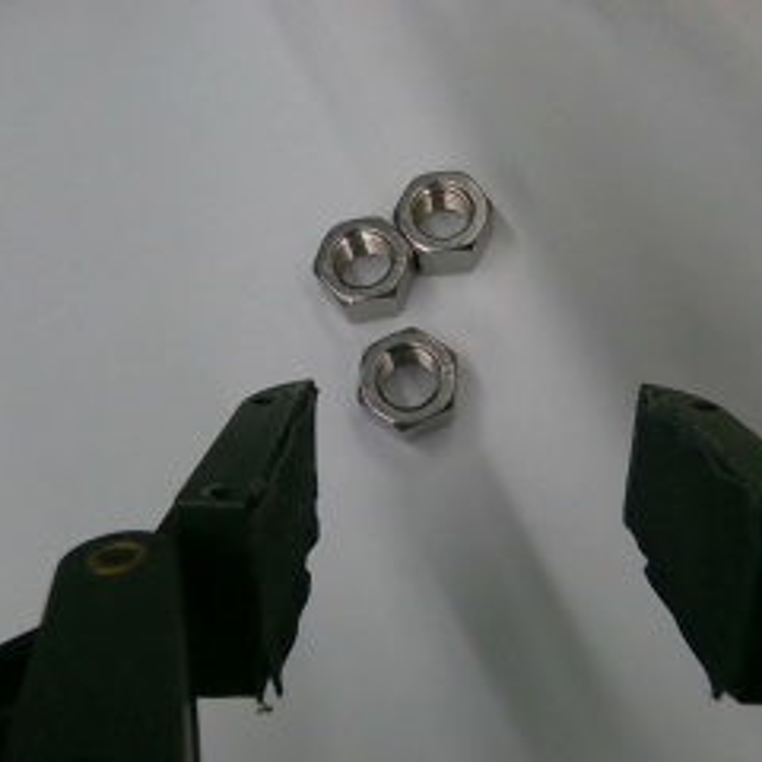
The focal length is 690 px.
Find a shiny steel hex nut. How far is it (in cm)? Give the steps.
Location: (407, 347)
Edges: (407, 328), (407, 436)
Size in pixels = 436 - 328 = 108 px
True size: about 2.4 cm
Depth = focal length * true size / size in pixels = 690 * 2.4 / 108 = 15.3 cm
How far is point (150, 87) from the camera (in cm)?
19.3
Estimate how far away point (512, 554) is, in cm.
14.8
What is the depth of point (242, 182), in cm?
18.1
